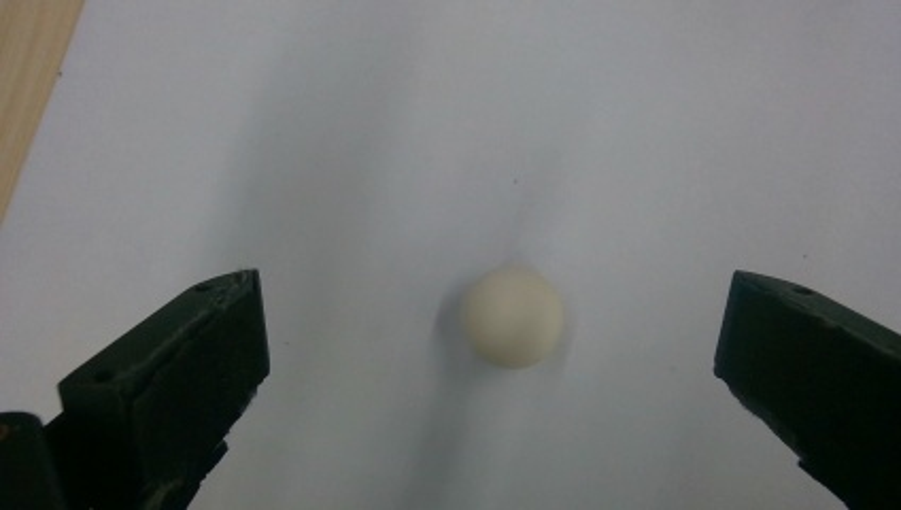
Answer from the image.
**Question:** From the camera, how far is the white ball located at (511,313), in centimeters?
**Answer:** 17

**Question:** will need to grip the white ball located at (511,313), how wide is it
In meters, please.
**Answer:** 0.04

